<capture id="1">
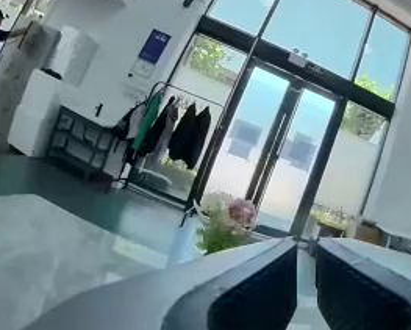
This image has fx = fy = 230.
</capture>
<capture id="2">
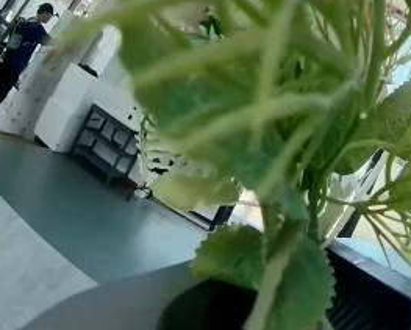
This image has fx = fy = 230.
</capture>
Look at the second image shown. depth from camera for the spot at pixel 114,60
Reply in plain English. The distance from the camera to the spot at pixel 114,60 comes out to 3.14 m.
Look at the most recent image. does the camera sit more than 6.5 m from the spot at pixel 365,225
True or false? False
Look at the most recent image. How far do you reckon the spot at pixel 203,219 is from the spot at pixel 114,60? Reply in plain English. Taking depth into account, the spot at pixel 203,219 and the spot at pixel 114,60 are 2.40 m apart.
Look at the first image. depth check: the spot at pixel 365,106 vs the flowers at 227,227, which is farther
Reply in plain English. Seen from the camera, of the spot at pixel 365,106 and the flowers at 227,227 the further one is the spot at pixel 365,106.
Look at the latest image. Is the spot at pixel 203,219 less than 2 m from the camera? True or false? False
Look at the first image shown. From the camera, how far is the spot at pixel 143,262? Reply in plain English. The distance between the lens and the spot at pixel 143,262 is 0.73 m.
